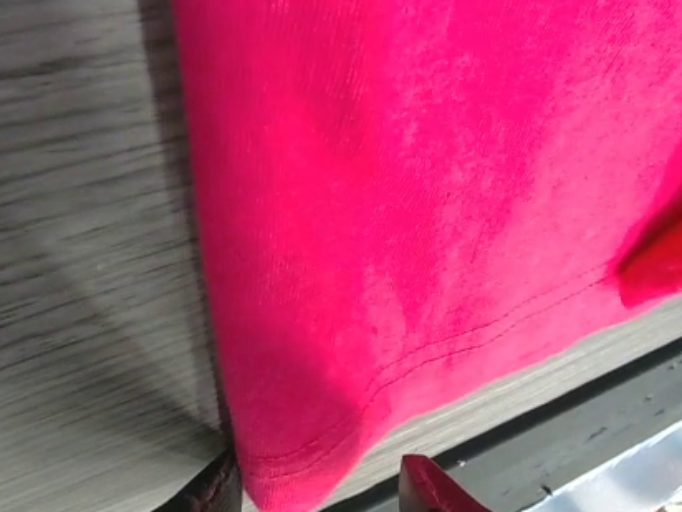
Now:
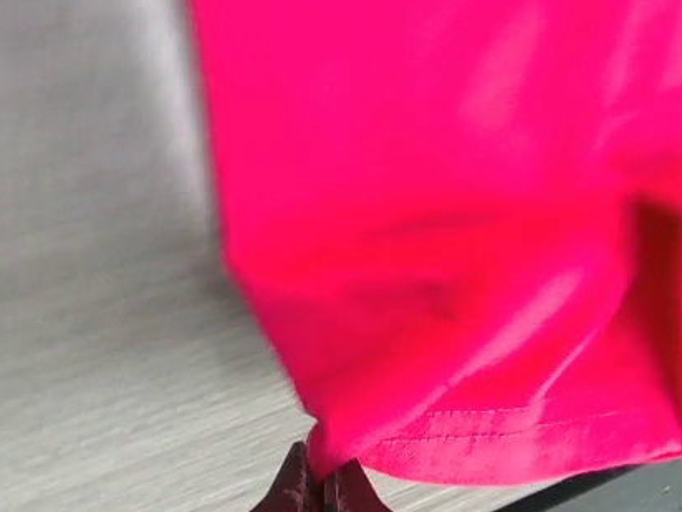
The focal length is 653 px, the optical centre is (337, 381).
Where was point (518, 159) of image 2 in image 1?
out of view
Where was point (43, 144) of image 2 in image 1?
out of view
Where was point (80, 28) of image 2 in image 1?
out of view
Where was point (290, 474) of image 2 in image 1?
on the gripper
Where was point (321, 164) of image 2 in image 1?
out of view
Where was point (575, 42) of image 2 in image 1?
out of view
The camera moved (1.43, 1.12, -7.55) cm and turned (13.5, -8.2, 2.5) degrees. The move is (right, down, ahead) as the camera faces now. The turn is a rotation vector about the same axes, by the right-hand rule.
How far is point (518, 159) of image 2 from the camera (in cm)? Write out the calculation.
In image 1: out of view, so can't triangulate
Depth by eye ≈ 16.4 cm
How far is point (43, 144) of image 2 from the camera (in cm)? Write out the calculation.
In image 1: out of view, so can't triangulate
Depth by eye ≈ 12.0 cm
